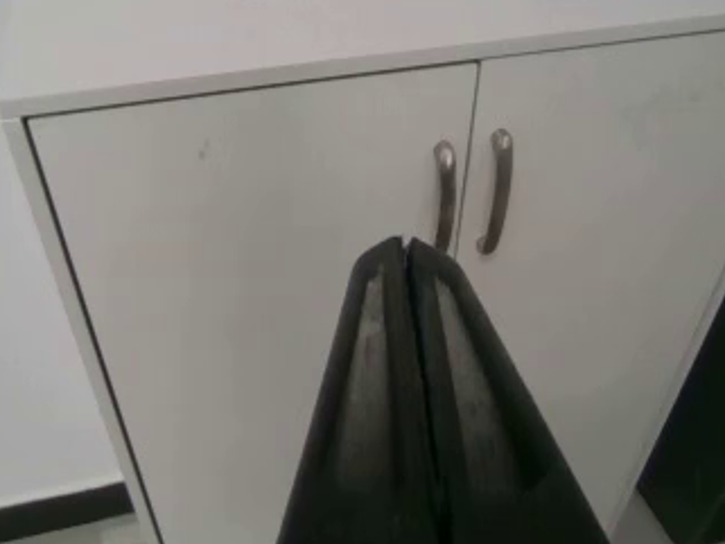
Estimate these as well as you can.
What distance separates point (245,249) from point (565,156)?
A. 44 mm B. 213 mm C. 20 mm D. 97 mm
B

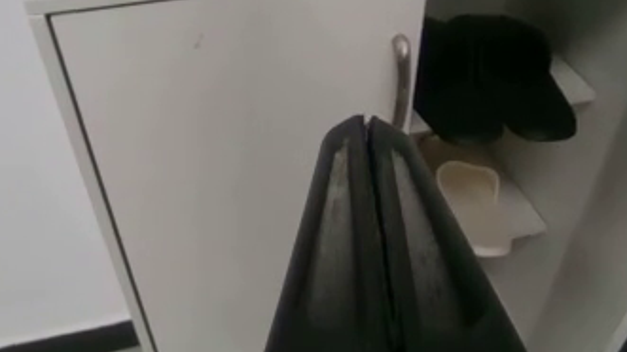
What distance separates point (482,129) from point (271,29)?
A. 465 mm B. 269 mm
B

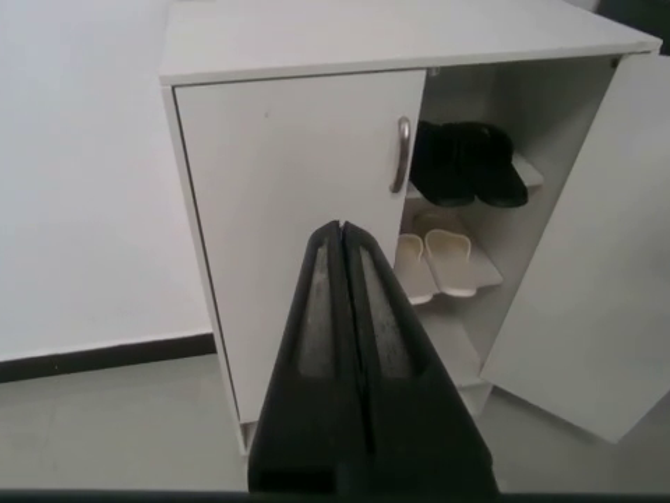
What distance separates point (624,324) from point (60,344)?
A. 4187 mm B. 8308 mm C. 1064 mm D. 2110 mm
C

